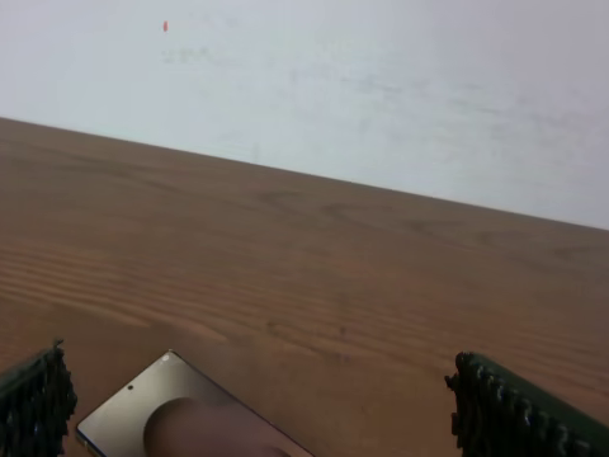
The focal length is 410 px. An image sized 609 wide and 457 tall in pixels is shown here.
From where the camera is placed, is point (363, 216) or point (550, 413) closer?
point (550, 413)

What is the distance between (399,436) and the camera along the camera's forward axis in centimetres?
28.0

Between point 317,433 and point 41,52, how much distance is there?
0.610m

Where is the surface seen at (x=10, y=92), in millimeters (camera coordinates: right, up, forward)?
(-436, 203, 576)

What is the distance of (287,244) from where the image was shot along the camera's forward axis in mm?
452

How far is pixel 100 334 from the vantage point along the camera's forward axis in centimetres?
29.4

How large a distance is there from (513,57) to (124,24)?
516 millimetres

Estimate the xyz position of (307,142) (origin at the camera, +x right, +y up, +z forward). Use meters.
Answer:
(0.003, 0.126, 0.611)

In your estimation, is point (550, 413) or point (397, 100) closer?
point (550, 413)

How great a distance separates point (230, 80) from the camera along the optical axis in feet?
1.872

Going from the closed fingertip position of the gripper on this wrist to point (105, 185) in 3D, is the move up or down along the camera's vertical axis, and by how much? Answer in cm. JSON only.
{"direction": "up", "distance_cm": 8.5}

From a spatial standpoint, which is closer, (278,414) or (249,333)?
(278,414)

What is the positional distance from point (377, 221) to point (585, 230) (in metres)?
0.358

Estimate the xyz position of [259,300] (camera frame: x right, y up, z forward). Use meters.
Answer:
(-0.041, -0.064, 0.366)

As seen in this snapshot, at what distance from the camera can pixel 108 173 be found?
0.509m

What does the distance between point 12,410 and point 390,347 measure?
312 millimetres

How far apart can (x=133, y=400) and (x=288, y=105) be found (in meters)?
0.448

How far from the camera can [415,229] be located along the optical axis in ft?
1.801

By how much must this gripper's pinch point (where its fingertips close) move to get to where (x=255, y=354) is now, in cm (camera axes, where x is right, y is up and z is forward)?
(-2.9, -6.2, 21.6)

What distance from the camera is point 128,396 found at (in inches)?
9.73

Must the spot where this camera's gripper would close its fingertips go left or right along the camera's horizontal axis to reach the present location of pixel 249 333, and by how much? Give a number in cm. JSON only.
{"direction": "left", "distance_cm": 3.7}

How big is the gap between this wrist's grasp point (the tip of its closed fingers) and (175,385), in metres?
0.196

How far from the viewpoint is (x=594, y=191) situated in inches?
25.60

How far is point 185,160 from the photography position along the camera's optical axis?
23.07 inches

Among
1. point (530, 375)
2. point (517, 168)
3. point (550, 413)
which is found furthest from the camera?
point (517, 168)

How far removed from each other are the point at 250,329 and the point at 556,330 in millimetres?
305

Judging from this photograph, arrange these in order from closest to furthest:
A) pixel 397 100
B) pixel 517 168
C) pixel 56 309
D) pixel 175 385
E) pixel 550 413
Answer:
pixel 550 413 < pixel 175 385 < pixel 56 309 < pixel 397 100 < pixel 517 168
